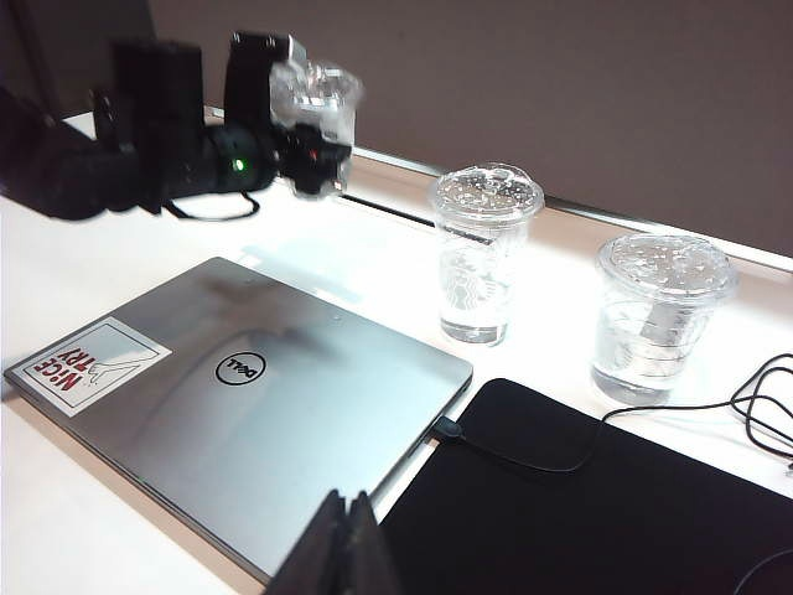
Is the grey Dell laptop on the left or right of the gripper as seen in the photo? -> To bring the tool in line with the grey Dell laptop, nudge it left.
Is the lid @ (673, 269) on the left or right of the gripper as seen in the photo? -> To bring the tool in line with the lid @ (673, 269), nudge it right.
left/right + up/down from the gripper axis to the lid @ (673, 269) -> The in-plane displacement from the gripper axis to the lid @ (673, 269) amounts to 201 mm right and 119 mm down.
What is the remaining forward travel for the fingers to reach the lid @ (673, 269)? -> Projected onto the approach axis, the distance from the fingertips to the lid @ (673, 269) comes to 306 mm.
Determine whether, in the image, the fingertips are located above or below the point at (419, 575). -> The fingertips appear above the point at (419, 575) in the image.
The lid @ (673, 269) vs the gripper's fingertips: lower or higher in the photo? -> In the photo, the lid @ (673, 269) appears higher than the gripper's fingertips.
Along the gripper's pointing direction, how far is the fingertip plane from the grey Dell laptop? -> To be level with the grey Dell laptop, the gripper must still advance 273 mm.
